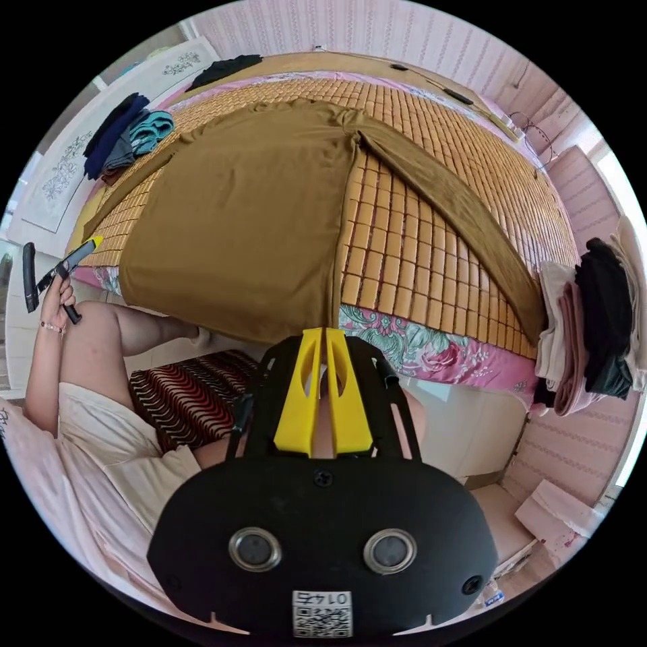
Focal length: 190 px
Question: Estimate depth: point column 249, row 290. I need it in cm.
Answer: That's 21.9 cm.

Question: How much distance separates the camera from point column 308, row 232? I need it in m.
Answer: Approximately 0.221 m.

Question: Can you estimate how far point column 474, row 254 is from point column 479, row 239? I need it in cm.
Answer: Looks like 3.3 cm.

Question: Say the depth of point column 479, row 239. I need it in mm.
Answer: The camera is 219 mm from point column 479, row 239.

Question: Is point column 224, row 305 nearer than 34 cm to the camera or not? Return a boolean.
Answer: true

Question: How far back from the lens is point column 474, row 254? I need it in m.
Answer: Close to 0.219 m.

